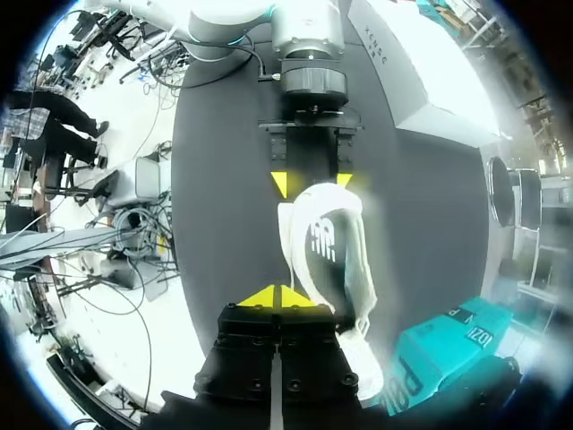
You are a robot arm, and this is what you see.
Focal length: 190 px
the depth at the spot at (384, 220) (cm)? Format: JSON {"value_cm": 26.5}
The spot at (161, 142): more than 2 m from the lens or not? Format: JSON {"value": false}
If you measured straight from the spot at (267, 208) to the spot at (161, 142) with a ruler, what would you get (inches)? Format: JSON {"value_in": 47.4}
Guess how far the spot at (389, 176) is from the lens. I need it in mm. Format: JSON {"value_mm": 262}
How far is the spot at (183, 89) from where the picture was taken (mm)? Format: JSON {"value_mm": 271}
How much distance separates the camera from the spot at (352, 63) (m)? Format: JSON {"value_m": 0.257}
